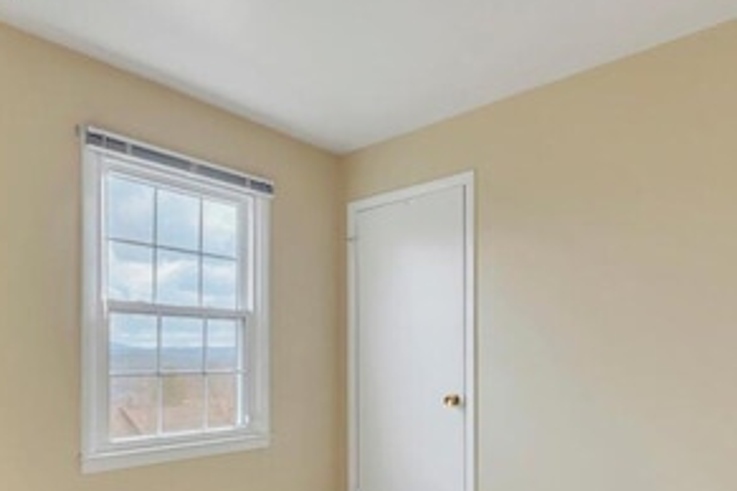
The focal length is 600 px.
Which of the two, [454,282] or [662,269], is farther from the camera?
[454,282]

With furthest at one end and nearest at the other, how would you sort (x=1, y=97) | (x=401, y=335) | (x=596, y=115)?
1. (x=401, y=335)
2. (x=596, y=115)
3. (x=1, y=97)

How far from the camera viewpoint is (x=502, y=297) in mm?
3103

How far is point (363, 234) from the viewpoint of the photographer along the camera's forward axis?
3.80 m

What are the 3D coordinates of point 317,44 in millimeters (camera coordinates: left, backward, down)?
(229, -2726, -795)

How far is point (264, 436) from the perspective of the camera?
125 inches

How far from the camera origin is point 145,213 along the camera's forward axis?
289 centimetres

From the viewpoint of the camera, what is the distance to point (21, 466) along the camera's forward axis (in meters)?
2.22

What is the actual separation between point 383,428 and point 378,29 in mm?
2111

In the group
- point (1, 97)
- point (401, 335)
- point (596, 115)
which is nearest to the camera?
point (1, 97)

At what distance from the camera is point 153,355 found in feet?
9.19

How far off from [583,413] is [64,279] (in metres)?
2.35

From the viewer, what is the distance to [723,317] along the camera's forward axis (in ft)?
7.98

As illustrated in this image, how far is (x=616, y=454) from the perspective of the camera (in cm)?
258

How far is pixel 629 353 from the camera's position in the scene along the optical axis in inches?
104

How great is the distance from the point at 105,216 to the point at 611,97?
2301 millimetres

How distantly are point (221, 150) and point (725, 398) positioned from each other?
2.57 m

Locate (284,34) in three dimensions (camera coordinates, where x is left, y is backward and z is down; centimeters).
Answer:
(35, -264, -81)

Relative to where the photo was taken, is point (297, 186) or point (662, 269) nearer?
point (662, 269)

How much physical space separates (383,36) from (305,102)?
71 cm

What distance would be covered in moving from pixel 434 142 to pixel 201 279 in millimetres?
1493

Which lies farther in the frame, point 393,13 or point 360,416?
point 360,416

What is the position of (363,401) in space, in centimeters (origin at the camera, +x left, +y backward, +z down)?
(4, -360, 98)
